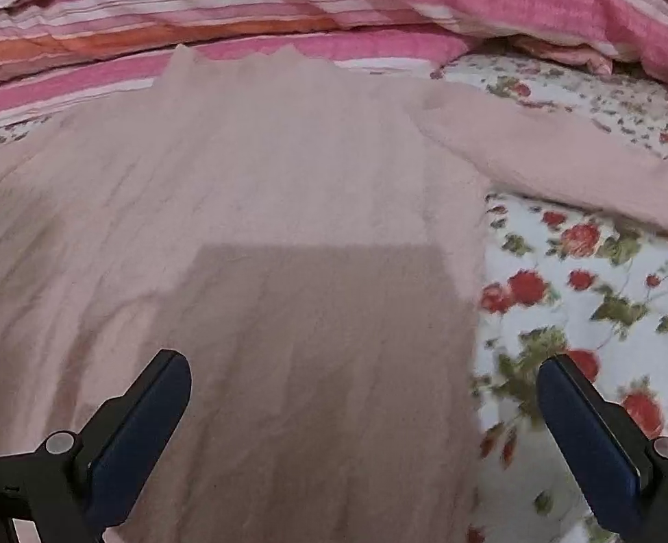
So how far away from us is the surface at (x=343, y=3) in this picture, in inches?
about 14.3 inches

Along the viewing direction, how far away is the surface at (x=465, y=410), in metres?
about 0.128 metres

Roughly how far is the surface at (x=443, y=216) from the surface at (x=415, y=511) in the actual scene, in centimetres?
about 13.4 centimetres

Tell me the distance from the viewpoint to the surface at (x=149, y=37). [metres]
about 0.407 metres

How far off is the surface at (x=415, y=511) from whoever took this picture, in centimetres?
about 11.2 centimetres

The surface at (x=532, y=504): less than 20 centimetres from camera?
yes

